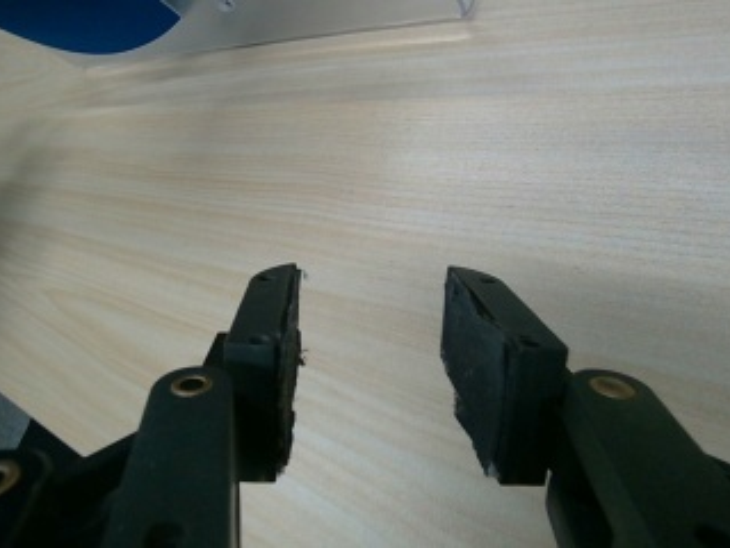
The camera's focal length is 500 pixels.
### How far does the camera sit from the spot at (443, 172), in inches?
7.1 in.

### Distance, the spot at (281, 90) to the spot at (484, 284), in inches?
6.9 in.

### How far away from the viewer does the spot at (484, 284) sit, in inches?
3.7 in.

